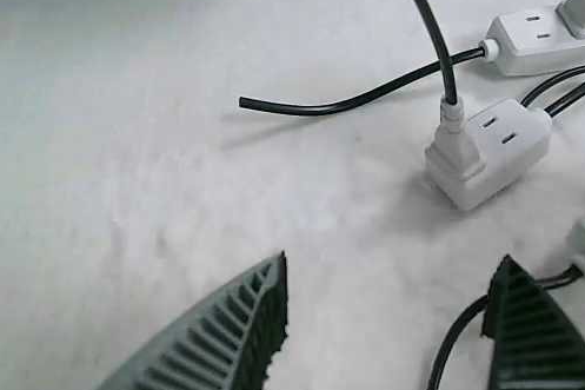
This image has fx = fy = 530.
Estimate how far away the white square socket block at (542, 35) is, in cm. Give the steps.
True span ≈ 3.2 cm
Edges: (537, 8), (549, 72)
Span in the image = √((549 - 537)² + (72 - 8)²) = 65 px
Distance = focal length × true span / span in the image = 530 × 3.2 / 65 = 26.1 cm
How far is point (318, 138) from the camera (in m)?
0.26
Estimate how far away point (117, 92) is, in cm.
29.2
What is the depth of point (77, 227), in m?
0.25
